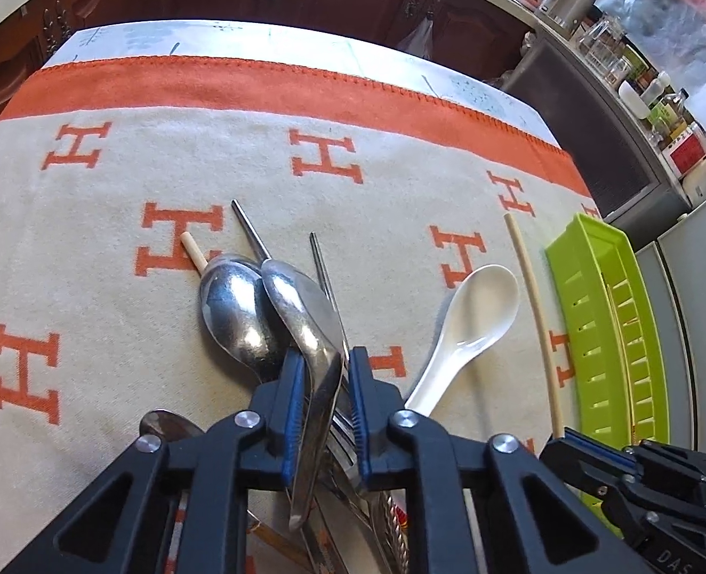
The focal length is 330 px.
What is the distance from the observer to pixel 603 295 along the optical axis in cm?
18.8

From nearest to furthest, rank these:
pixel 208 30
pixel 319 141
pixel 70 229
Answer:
pixel 70 229 → pixel 319 141 → pixel 208 30

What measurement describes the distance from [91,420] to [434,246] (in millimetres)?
214

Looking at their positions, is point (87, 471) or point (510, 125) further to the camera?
point (510, 125)

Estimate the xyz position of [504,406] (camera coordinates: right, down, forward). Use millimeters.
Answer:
(94, 74, 177)

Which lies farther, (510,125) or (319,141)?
(510,125)

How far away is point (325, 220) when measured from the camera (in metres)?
0.183

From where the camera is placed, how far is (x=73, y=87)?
6.08 inches

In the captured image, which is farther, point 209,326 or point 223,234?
point 223,234

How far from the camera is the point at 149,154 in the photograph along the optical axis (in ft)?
0.524

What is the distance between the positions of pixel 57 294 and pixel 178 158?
0.351ft

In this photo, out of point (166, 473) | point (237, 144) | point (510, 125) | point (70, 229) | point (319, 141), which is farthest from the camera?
point (510, 125)

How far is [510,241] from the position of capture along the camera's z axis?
23.6 cm

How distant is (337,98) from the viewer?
0.235 metres

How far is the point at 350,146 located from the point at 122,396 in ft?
0.674

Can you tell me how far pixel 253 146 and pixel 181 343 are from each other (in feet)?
0.421

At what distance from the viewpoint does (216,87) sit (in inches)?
7.81

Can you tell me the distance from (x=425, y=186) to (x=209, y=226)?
0.489ft

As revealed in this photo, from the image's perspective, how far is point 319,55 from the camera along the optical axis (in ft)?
0.867

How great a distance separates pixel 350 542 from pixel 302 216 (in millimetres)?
174

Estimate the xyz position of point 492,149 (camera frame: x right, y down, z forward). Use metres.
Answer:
(0.142, -0.134, 0.286)

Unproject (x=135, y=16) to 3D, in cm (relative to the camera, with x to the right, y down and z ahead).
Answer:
(-48.8, -61.6, 42.4)

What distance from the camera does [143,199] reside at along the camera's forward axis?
0.149m
